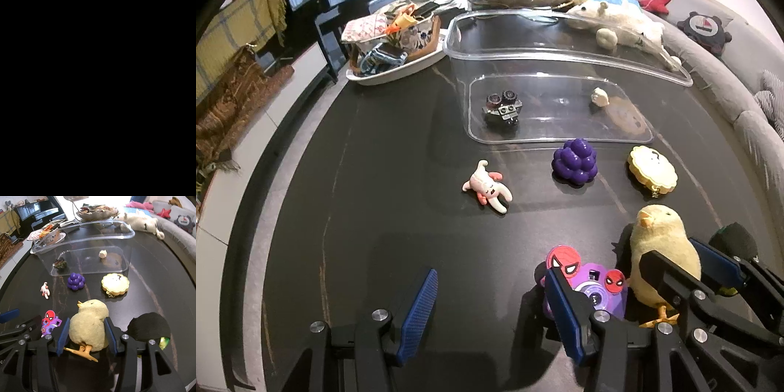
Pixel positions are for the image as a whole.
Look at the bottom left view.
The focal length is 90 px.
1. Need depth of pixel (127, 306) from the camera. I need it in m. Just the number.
0.167
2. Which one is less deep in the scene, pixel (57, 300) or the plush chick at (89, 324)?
plush chick at (89, 324)
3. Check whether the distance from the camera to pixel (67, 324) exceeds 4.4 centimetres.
yes
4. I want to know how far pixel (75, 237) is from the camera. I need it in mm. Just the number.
267
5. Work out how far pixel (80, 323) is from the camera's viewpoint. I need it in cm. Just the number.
10.0
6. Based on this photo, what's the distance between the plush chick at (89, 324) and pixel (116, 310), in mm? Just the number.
79
